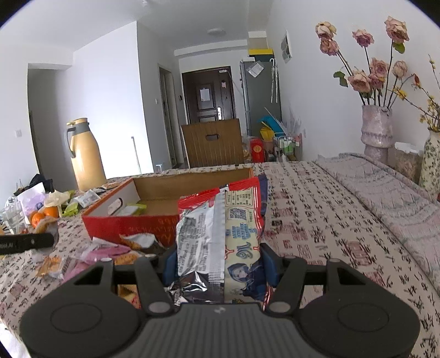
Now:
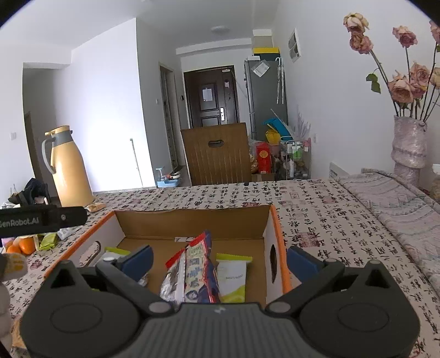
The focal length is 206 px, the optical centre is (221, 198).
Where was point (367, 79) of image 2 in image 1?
[334, 76]
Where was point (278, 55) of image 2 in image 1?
[272, 56]
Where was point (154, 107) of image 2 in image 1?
[154, 107]
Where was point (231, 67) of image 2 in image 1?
[228, 67]
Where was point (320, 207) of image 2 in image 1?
[294, 177]
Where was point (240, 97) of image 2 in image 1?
[236, 96]
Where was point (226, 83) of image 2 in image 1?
[223, 83]
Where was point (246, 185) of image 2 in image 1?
[236, 166]
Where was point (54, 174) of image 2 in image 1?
[73, 158]
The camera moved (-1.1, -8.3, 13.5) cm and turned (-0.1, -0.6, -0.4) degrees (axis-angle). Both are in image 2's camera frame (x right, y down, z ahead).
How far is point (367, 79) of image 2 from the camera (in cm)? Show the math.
Match in image 1: (334, 76)
Lens distortion: too large to triangulate
Estimated depth ≈ 38.5 cm
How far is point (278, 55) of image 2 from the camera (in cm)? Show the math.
Match in image 1: (272, 56)
Lens distortion: too large to triangulate
Estimated depth ≈ 239.4 cm
